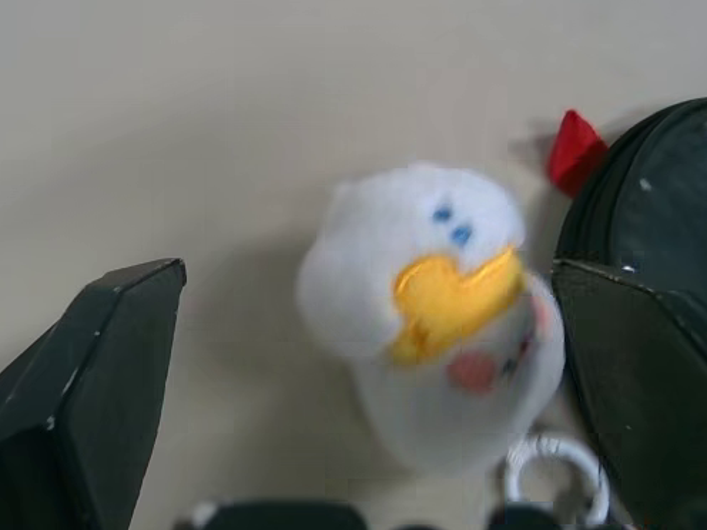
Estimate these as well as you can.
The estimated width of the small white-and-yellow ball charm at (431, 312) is 5 cm.
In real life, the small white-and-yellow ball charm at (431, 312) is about 7 cm long.
